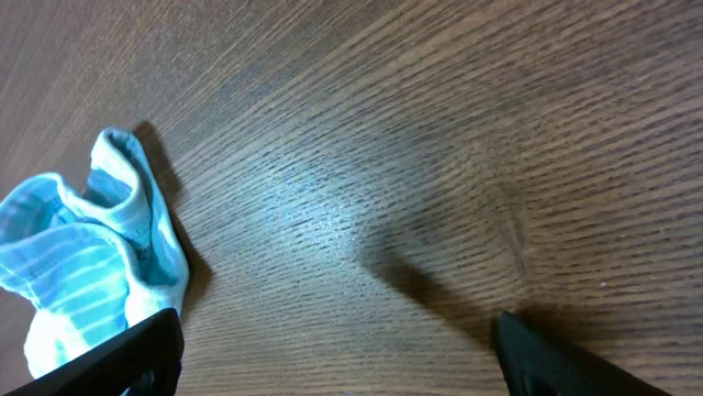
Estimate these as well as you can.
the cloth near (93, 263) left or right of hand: Left.
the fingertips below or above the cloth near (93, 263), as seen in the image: Below.
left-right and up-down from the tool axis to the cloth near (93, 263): Left by 134 millimetres, down by 37 millimetres.
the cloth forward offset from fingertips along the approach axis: 81 millimetres.
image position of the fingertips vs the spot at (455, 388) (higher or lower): Higher.
